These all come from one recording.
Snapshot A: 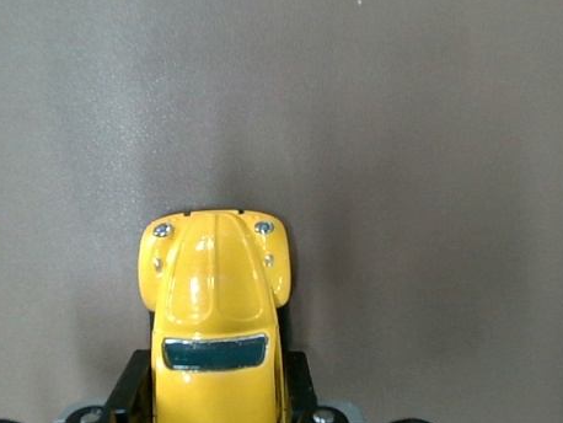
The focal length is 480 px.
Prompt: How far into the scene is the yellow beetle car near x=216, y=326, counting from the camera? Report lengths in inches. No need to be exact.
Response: 5

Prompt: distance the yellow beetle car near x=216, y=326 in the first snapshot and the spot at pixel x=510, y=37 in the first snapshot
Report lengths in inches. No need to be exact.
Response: 5

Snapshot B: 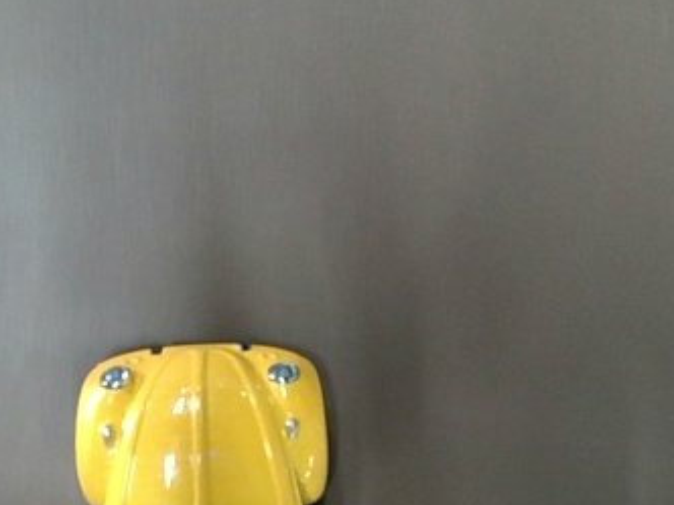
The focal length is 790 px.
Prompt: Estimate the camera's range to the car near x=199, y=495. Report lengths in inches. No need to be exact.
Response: 5

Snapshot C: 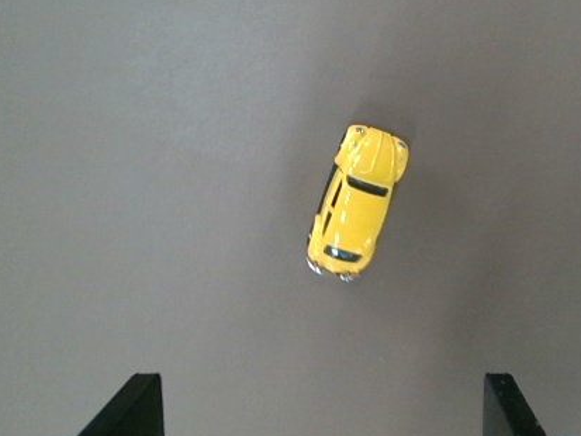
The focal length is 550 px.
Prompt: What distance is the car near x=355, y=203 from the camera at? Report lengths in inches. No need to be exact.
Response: 14

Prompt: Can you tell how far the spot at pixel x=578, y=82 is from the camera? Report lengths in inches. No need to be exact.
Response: 15

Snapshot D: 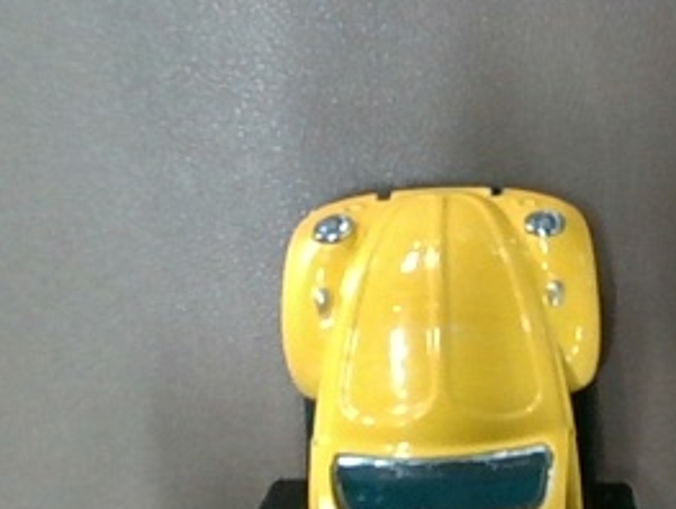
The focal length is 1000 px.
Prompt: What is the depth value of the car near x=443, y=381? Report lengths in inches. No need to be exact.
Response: 5

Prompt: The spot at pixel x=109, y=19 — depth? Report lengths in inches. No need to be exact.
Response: 6

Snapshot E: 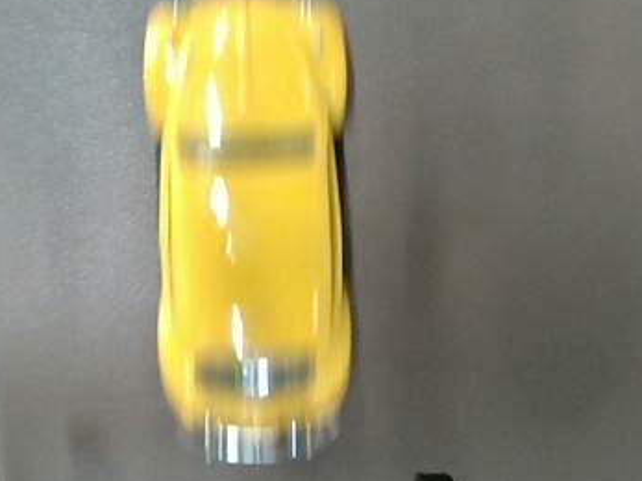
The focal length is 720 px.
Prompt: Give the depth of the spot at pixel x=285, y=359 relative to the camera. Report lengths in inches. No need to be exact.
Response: 6

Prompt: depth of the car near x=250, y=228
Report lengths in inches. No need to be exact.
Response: 6

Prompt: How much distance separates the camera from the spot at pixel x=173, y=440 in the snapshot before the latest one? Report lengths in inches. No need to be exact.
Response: 7

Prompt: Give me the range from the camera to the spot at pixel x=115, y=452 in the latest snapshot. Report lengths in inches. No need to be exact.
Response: 7

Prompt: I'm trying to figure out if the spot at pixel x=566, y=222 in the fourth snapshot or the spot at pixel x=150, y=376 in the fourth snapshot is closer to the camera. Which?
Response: spot at pixel x=566, y=222 in the fourth snapshot

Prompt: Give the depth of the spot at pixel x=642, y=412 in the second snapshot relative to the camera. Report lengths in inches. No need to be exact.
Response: 7

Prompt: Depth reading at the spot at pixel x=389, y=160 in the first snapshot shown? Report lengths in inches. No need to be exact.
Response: 6

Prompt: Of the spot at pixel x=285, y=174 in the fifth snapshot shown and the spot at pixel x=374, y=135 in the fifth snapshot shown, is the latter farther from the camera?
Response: Yes

